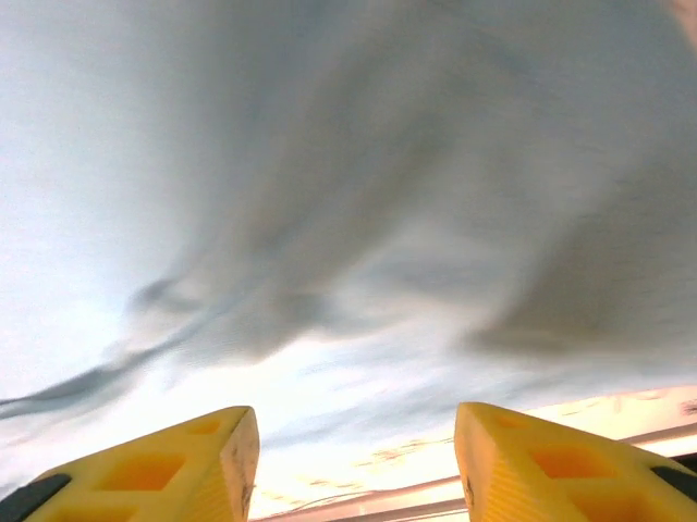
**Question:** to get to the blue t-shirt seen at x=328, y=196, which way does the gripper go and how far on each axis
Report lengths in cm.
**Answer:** 0.6 centimetres to the left; 4.6 centimetres up; 1.8 centimetres forward

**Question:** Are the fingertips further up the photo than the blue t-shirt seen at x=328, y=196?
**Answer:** no

